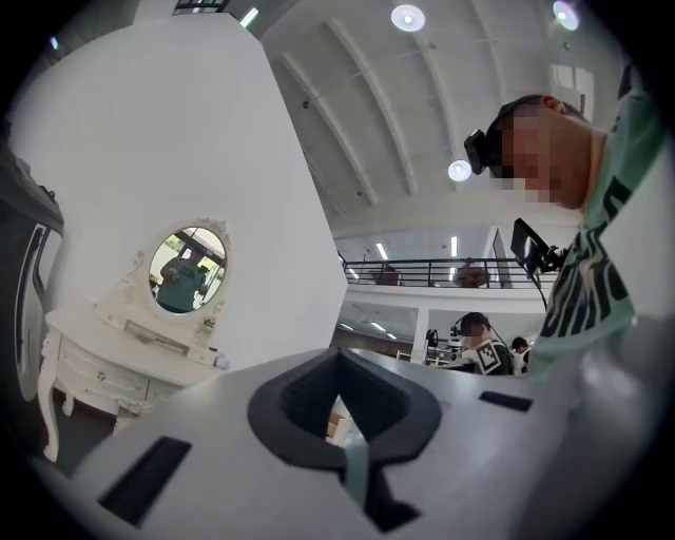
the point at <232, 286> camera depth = 3 ft
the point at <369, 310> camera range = 17 ft
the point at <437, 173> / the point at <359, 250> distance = 14 ft
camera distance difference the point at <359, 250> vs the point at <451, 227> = 10 ft
